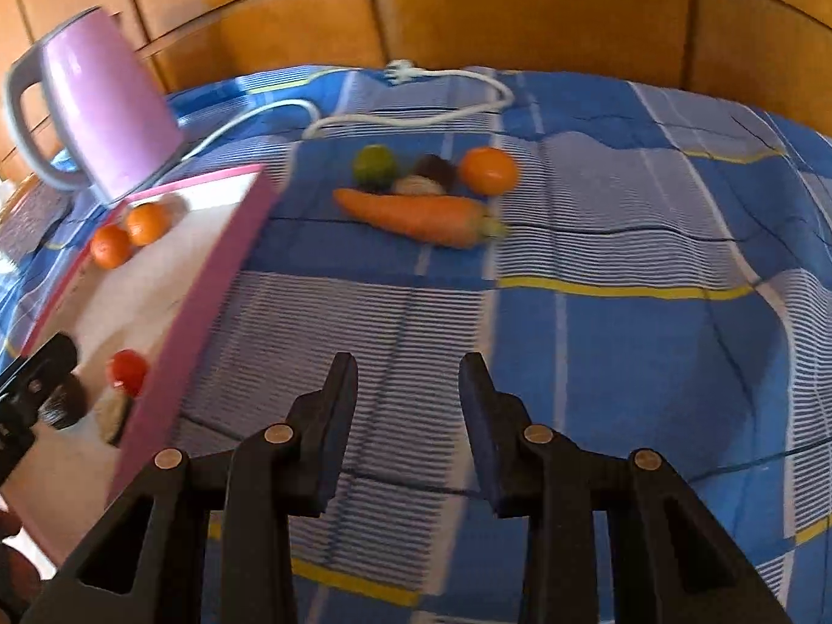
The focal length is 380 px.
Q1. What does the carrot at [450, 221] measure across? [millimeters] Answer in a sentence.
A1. A grasp on the carrot at [450, 221] requires a jaw opening of about 26 mm.

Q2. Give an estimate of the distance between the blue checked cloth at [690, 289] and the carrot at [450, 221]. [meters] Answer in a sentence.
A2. The blue checked cloth at [690, 289] and the carrot at [450, 221] sit about 0.149 m from each other.

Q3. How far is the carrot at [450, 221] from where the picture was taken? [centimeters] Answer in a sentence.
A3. From the viewpoint of this photo, the carrot at [450, 221] is 20.8 cm away.

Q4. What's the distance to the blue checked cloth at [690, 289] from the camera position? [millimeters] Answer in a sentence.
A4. The distance between the lens and the blue checked cloth at [690, 289] is 170 mm.

